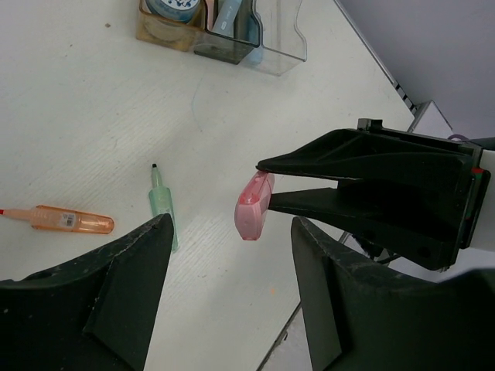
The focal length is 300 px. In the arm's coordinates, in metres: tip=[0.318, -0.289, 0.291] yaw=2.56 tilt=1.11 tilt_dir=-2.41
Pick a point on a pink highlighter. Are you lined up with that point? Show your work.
Pink highlighter: pixel (253, 202)
Going straight down, the gripper lands at: (142, 231)
Gap right in the picture ≈ 0.014 m
Gap up in the picture ≈ 0.011 m
Picture right, in the arm's axes = (cos(yaw), sin(yaw)) = (cos(2.56), sin(2.56)) = (-0.836, 0.549)
Picture up, in the arm's axes = (-sin(yaw), cos(yaw)) = (-0.549, -0.836)
Move = gap right × picture right + gap up × picture up = 0.014 × (-0.836, 0.549) + 0.011 × (-0.549, -0.836) = (-0.018, -0.002) m
Target = tip + move = (0.318, -0.289) + (-0.018, -0.002) = (0.300, -0.291) m
Length of the move = √((-0.018)² + (-0.002)²) = 0.018 m
Lined up (within 0.02 m)? 0.018 < 0.02, so yes
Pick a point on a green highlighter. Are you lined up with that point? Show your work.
Green highlighter: pixel (160, 196)
Going straight down, the gripper lands at: (142, 231)
Gap right in the picture ≈ 0.019 m
Gap up in the picture ≈ 0.045 m
Picture right, in the arm's axes = (cos(yaw), sin(yaw)) = (cos(2.56), sin(2.56)) = (-0.836, 0.549)
Picture up, in the arm's axes = (-sin(yaw), cos(yaw)) = (-0.549, -0.836)
Move = gap right × picture right + gap up × picture up = 0.019 × (-0.836, 0.549) + 0.045 × (-0.549, -0.836) = (-0.041, -0.027) m
Target = tip + move = (0.318, -0.289) + (-0.041, -0.027) = (0.277, -0.316) m
Length of the move = √((-0.041)² + (-0.027)²) = 0.049 m
Lined up (within 0.02 m)? 0.049 ≥ 0.02, so no
